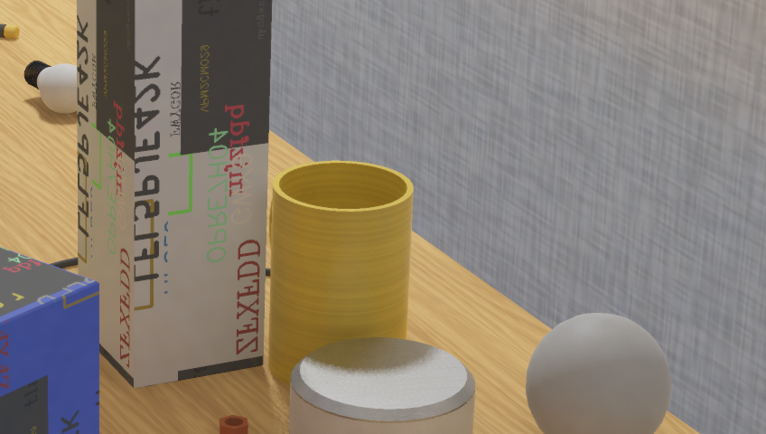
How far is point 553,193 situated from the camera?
170.7 centimetres

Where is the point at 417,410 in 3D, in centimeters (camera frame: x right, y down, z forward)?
(1.5, 8.6, 113.0)

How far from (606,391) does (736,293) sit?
16.70 inches

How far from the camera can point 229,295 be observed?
1.223 m

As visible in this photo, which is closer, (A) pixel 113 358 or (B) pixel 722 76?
(A) pixel 113 358

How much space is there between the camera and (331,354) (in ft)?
3.868

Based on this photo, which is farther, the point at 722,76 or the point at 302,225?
the point at 722,76

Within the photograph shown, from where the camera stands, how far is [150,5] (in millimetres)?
1149

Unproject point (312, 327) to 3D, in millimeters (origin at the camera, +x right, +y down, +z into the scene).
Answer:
(-34, 53, 1209)

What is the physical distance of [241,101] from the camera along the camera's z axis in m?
1.189

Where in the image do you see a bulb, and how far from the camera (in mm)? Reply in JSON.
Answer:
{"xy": [54, 85], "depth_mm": 1559}

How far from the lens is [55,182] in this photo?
1468 millimetres

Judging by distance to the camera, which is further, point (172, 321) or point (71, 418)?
point (172, 321)

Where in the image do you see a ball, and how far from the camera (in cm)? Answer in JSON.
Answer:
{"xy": [598, 378], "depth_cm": 113.0}

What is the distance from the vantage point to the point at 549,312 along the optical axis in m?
1.734

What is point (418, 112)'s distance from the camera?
185.6cm

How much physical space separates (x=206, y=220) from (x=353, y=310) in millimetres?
82

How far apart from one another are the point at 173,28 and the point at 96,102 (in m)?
0.071

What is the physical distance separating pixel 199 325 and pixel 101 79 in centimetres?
12.7
